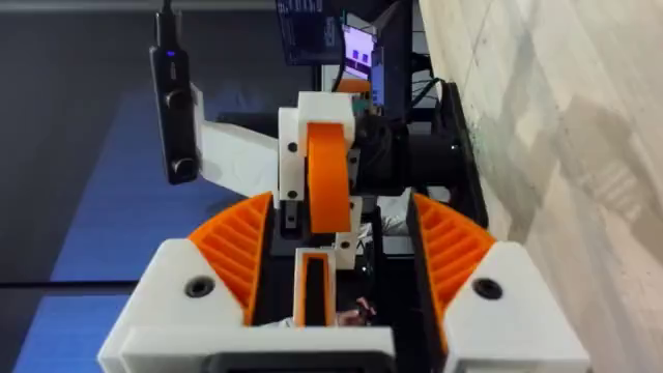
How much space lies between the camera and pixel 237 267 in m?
0.12

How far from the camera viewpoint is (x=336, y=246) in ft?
1.06

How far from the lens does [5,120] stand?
249.3 centimetres

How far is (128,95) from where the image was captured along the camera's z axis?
2.60 metres

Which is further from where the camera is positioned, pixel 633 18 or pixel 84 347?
pixel 84 347

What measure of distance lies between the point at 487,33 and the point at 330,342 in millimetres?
372

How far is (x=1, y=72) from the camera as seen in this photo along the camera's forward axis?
262.1 centimetres

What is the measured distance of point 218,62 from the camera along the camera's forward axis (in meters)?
2.74

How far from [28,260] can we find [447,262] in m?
2.79

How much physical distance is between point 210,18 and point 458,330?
322.1cm

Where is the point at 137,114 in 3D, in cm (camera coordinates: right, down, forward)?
(-134.1, -45.0, 255.6)

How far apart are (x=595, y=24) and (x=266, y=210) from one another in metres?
0.22

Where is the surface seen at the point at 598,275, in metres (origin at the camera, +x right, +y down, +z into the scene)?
(0.156, 0.056, 0.225)

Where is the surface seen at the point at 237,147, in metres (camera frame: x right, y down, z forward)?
(-0.083, -0.028, 0.321)

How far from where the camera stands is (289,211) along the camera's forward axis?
0.31 meters

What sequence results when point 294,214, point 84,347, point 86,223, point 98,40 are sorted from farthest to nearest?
1. point 98,40
2. point 86,223
3. point 84,347
4. point 294,214

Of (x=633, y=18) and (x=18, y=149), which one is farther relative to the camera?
(x=18, y=149)

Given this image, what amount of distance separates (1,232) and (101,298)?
29.90 inches

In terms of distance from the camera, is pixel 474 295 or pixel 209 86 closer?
pixel 474 295

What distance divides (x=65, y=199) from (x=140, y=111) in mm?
718

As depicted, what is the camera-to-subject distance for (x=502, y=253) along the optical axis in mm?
127

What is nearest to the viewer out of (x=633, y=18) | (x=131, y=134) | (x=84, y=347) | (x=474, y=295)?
(x=474, y=295)

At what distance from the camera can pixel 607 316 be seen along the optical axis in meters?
0.22
